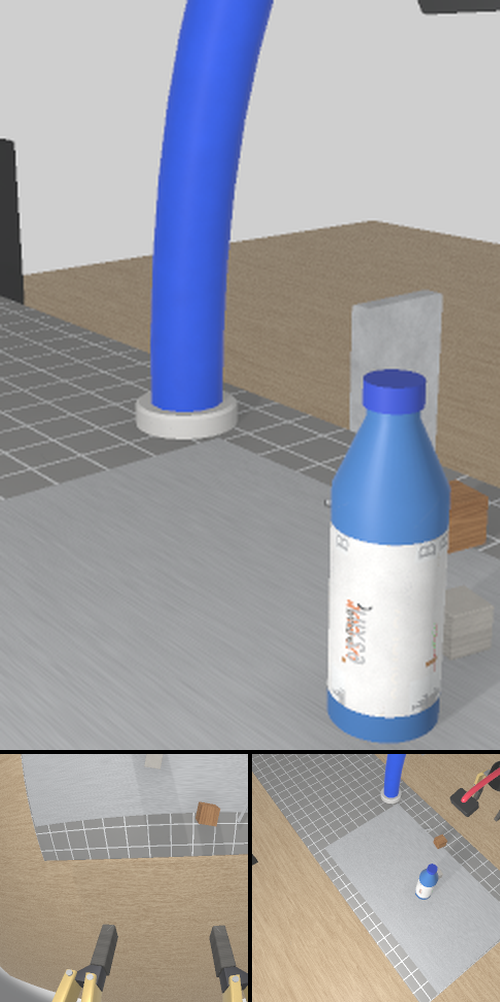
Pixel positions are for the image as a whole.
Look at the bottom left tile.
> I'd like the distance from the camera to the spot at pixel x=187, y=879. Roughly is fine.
Its depth is about 139cm.
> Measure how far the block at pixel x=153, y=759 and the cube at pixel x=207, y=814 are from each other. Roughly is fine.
approx 13cm
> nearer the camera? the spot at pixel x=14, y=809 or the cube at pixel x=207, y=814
Should be the cube at pixel x=207, y=814.
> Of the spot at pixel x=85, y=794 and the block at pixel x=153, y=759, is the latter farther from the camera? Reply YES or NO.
NO
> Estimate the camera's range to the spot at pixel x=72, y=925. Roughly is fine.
200cm or so.
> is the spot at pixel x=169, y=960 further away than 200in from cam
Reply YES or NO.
NO
